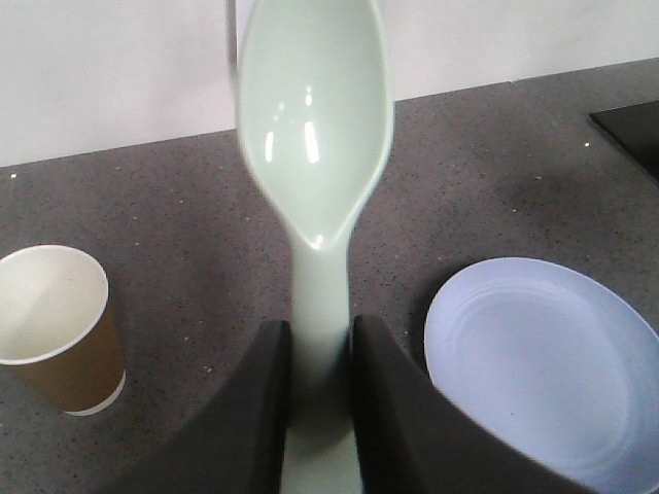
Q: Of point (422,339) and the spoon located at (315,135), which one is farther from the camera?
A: point (422,339)
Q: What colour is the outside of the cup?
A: Brown
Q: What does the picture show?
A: A gripper holds a shiny pale green spoon-shaped utensil above a dark speckled countertop, with a brown cup on the left and a pale lavender dish on the right.
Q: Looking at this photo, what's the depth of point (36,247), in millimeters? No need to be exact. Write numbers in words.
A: three hundred fifty-eight millimetres
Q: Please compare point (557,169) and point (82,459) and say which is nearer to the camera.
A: point (82,459)
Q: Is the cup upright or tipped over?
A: Upright
